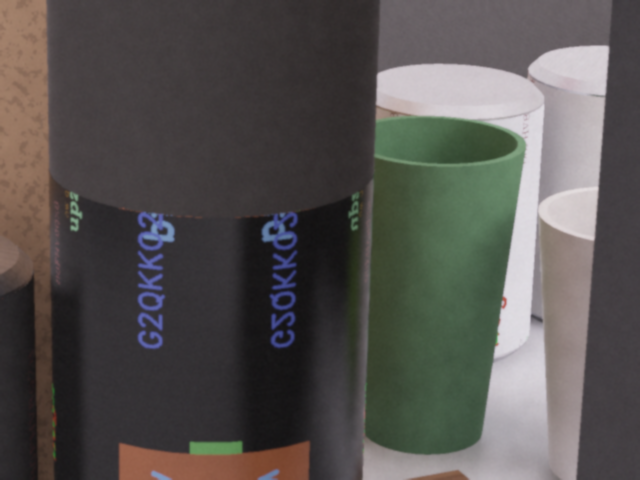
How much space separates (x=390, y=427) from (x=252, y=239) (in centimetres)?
24.5

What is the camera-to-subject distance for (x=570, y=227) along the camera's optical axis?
28.93 inches

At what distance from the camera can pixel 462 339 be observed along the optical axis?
0.73 m

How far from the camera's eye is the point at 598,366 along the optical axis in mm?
429

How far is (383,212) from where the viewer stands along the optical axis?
2.345 feet

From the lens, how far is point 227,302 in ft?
1.70

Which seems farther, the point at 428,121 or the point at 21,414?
the point at 428,121

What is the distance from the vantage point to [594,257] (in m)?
0.43

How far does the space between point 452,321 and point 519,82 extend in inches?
5.55

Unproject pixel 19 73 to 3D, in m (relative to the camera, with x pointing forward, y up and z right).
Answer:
(0.607, 0.050, -0.090)

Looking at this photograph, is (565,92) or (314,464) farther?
(565,92)

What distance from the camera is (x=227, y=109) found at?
0.50 metres

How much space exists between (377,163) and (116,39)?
0.22 m

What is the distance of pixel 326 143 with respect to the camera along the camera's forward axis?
0.52 m

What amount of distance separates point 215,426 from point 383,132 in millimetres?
246

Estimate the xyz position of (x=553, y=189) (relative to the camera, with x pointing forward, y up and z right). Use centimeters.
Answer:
(85.0, 2.1, 9.7)

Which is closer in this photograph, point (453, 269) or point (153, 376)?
point (153, 376)
